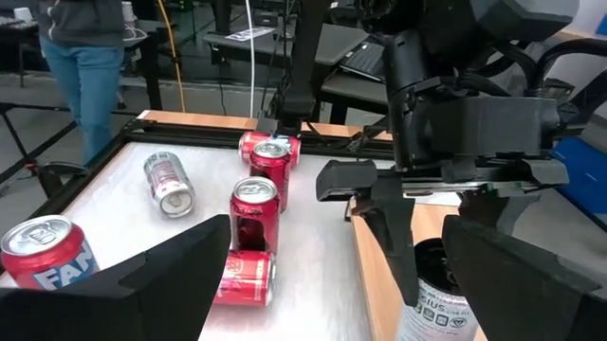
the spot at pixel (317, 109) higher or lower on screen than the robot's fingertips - higher
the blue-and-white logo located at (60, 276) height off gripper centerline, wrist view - 5.6 inches down
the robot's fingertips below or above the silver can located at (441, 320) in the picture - above
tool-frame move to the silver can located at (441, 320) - 3.2 inches right, then 4.3 inches down, then 2.5 inches forward
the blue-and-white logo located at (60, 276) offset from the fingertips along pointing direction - 5.9 inches
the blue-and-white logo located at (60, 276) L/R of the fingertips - left
